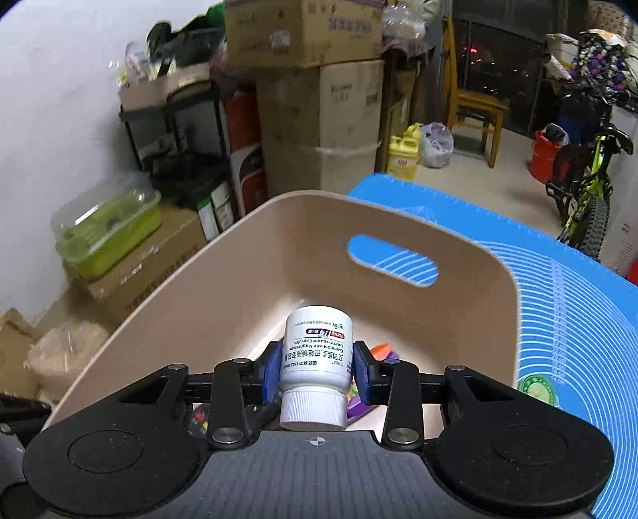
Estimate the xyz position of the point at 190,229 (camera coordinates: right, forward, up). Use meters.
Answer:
(-0.381, 0.825, 0.156)

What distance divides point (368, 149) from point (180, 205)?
70.3 centimetres

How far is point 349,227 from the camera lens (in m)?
0.246

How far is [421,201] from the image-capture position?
1.469 feet

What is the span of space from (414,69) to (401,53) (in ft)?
1.711

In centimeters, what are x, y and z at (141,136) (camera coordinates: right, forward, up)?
(-63.7, 84.0, 52.2)

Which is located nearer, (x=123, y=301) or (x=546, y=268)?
(x=546, y=268)

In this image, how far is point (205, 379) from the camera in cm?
8.8

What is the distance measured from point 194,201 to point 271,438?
3.081ft

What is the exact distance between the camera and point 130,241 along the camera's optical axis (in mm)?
702

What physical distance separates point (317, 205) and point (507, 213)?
1.405m

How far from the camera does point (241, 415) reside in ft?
0.214

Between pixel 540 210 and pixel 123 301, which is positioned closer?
pixel 123 301

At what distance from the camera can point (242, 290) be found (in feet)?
0.787

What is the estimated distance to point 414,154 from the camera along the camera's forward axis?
1.254 metres

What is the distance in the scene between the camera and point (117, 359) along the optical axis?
0.472ft

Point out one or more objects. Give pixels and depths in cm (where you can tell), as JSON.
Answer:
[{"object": "wooden chair", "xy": [474, 107]}, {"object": "white pill bottle", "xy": [316, 351], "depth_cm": 12.5}, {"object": "bicycle", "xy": [586, 187]}, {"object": "blue mat", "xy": [566, 303], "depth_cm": 30.1}, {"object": "bin", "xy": [239, 260], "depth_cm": 22.2}]

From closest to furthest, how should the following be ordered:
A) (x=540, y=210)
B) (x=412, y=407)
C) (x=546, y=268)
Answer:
(x=412, y=407), (x=546, y=268), (x=540, y=210)
